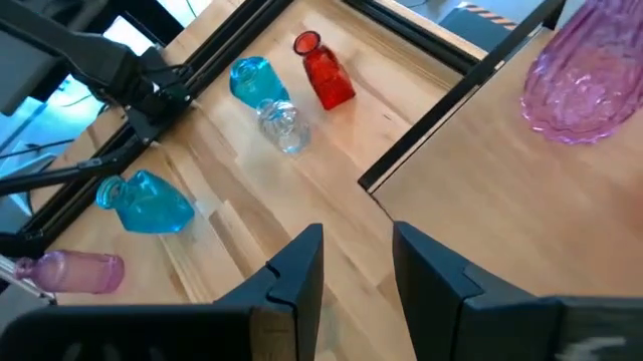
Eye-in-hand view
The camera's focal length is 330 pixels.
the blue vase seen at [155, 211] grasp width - 8.1 centimetres
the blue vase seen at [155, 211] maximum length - 12.2 centimetres
